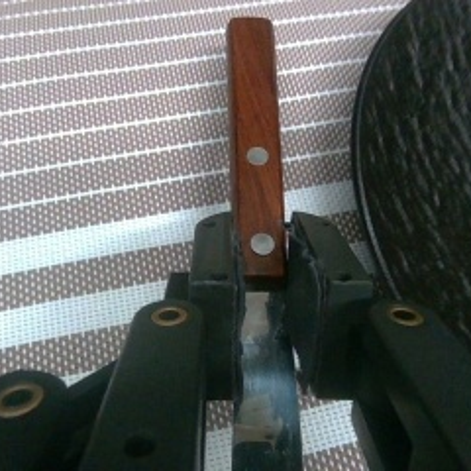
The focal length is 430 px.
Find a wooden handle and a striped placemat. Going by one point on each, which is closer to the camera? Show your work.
Wooden handle: at (252, 61), depth: about 11.9 cm
Striped placemat: at (87, 83), depth: about 16.0 cm
Depths: 11.9 < 16.0
Closer to the camera: wooden handle
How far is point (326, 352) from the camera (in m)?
0.076
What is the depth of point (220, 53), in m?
0.169
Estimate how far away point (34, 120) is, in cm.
15.3
